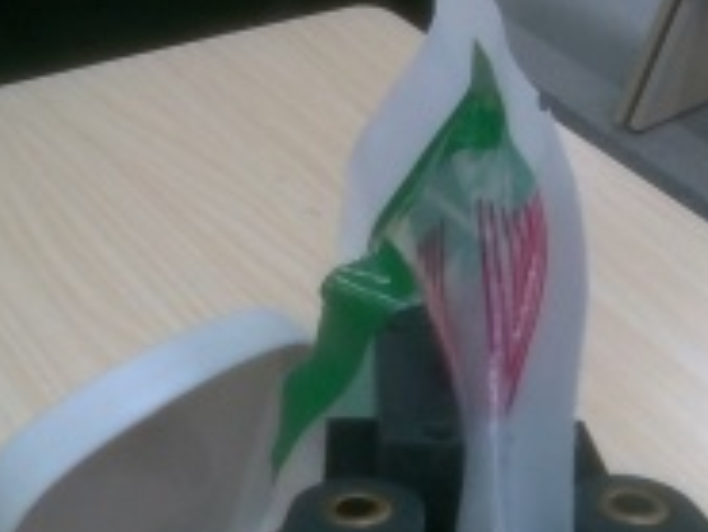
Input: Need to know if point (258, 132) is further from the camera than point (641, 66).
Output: no
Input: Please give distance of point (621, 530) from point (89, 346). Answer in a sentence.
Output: A string stretched from point (621, 530) to point (89, 346) would measure 0.330 meters.
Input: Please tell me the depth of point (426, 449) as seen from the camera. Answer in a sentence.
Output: From where the picture was taken, point (426, 449) is about 0.079 meters away.
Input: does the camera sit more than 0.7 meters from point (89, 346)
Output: no
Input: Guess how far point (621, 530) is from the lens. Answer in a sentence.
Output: Seen from the camera, point (621, 530) lies at a depth of 0.068 meters.
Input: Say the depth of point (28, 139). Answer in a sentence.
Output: The image puts point (28, 139) at a depth of 0.471 meters.
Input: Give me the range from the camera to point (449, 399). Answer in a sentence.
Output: The camera is separated from point (449, 399) by 0.086 meters.
